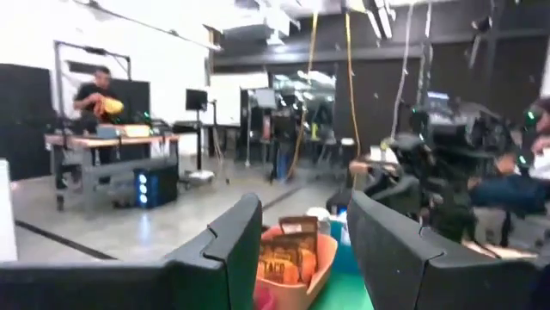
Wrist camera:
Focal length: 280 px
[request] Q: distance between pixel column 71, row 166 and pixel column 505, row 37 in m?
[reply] about 5.60 m
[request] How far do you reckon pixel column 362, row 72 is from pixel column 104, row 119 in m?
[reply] about 3.63 m
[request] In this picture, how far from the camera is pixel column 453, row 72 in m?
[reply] about 3.76 m
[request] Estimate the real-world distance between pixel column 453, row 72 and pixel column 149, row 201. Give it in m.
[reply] about 4.31 m
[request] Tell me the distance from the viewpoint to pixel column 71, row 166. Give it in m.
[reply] about 3.28 m
